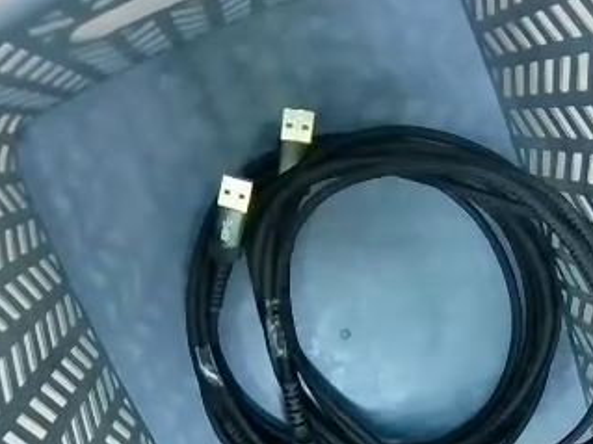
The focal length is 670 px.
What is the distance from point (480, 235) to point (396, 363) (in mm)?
70

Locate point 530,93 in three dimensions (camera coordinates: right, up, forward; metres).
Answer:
(0.090, 0.052, 0.250)

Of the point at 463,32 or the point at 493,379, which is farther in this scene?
the point at 493,379

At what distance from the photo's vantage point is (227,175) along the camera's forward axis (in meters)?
0.277

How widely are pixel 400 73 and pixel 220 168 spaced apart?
85 mm

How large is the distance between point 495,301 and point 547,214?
0.216ft

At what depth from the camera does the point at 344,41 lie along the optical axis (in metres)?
0.274

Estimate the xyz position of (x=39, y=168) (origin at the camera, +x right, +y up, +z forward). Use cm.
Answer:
(-10.8, 2.5, 26.9)

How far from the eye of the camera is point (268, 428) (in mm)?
288

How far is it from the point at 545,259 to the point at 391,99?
0.317 feet

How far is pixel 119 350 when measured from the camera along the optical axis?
0.284m

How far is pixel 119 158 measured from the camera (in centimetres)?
27.3

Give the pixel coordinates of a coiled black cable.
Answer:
(409, 324)

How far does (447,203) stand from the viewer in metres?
0.288

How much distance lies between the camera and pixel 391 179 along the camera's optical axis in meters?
0.284

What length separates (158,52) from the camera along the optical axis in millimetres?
263

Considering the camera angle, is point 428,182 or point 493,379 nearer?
point 428,182

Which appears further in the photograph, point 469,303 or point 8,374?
point 469,303
